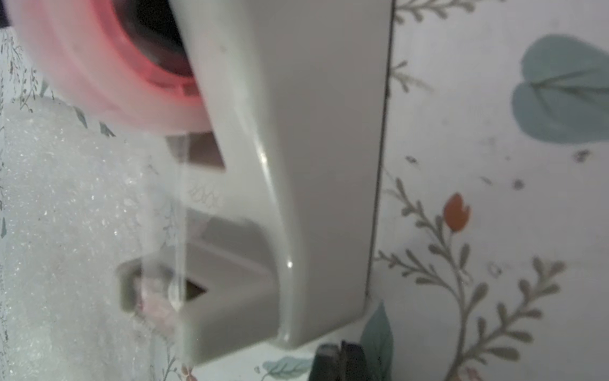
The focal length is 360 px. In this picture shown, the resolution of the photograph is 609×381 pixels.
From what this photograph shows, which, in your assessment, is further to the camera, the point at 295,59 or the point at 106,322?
the point at 106,322

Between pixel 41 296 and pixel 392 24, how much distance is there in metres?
0.366

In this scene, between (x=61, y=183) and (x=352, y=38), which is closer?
(x=352, y=38)

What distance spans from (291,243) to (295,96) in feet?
0.092

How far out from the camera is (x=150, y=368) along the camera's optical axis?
0.193 meters

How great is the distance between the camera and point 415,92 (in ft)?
0.266

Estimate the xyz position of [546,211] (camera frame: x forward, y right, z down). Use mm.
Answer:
(65, 47, 4)

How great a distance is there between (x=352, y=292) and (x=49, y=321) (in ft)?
1.060

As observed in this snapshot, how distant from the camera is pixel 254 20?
0.061 metres

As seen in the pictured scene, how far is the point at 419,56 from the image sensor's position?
3.13 inches

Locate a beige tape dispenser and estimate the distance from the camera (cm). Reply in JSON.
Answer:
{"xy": [293, 71], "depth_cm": 6.7}

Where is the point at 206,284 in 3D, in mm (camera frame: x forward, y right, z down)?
(78, -20, 18)

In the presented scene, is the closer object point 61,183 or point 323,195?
point 323,195

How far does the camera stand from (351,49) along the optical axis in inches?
2.98

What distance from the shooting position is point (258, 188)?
0.073 meters

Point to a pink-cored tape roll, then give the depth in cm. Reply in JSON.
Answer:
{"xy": [70, 32], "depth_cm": 6.0}

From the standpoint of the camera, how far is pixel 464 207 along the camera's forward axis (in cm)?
7.6

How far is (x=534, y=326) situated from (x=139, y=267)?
8.8cm

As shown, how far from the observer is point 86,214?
24.4 centimetres
